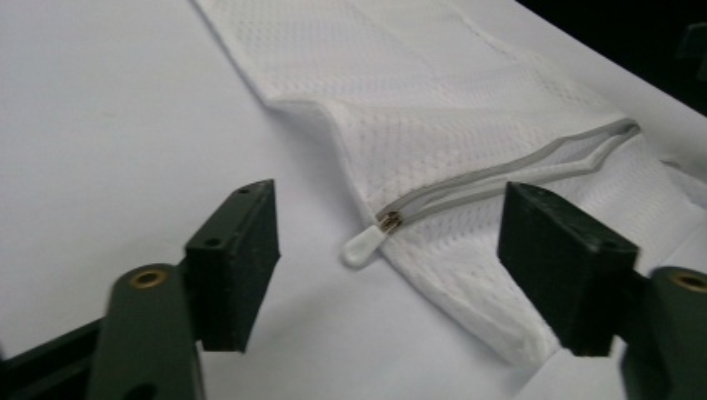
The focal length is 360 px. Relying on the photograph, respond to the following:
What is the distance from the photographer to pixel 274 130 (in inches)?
7.71

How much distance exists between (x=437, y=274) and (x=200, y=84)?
16.4cm

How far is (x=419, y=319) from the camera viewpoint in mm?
149

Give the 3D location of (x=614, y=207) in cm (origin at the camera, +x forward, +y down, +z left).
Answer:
(24.0, 0.5, -17.4)

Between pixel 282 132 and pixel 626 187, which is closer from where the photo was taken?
pixel 282 132

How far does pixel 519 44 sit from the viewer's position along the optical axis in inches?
15.40

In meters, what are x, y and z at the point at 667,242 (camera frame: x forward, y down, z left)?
(0.232, 0.027, -0.203)

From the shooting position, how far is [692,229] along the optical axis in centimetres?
25.0

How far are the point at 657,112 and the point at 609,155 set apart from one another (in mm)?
170

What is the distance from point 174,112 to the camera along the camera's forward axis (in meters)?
0.185

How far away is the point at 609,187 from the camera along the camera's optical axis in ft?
0.826

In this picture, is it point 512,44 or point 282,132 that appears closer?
point 282,132

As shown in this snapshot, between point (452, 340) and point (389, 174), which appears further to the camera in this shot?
point (389, 174)

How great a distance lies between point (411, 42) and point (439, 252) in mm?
217

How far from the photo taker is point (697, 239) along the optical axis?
24.4cm

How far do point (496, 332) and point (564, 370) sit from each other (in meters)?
0.036

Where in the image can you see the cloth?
[442, 139]

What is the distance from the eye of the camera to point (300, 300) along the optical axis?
5.54 inches
